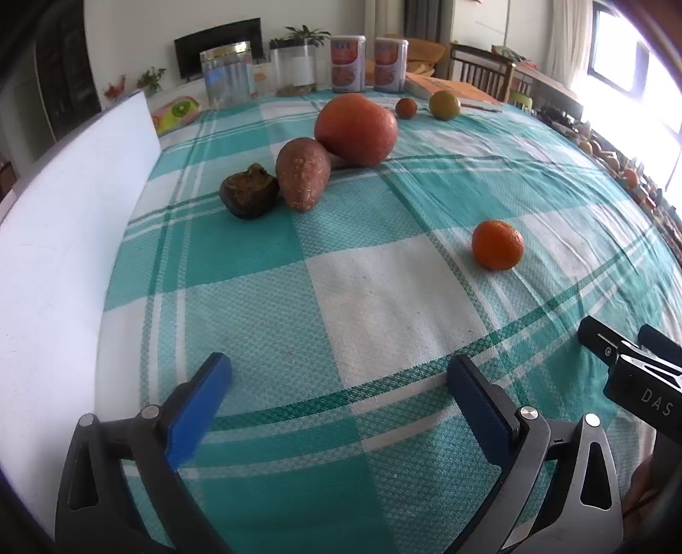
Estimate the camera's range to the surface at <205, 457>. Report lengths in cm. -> 8.4cm
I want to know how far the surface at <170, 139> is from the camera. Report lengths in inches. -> 11.8in
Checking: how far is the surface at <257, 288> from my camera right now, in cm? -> 13.7cm
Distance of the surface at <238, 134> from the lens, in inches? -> 10.9in
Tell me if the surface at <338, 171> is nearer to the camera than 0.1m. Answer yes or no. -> no
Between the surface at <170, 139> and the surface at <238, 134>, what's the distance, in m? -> 0.139m
